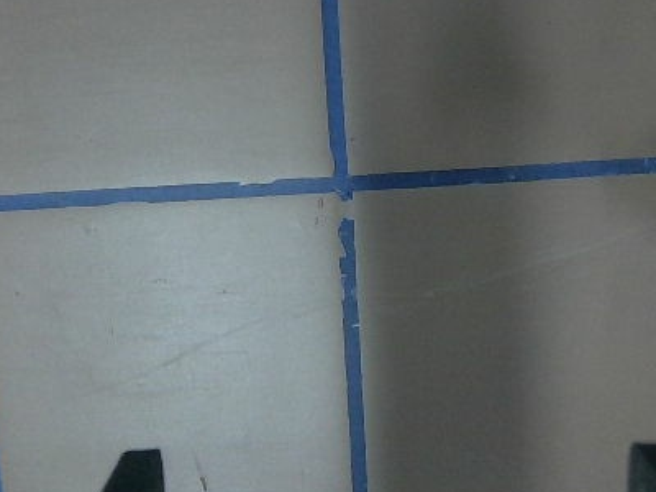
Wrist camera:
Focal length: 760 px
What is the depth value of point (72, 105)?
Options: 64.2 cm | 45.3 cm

45.3 cm

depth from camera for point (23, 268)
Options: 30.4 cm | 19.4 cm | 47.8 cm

47.8 cm

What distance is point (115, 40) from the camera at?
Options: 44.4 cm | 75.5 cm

44.4 cm

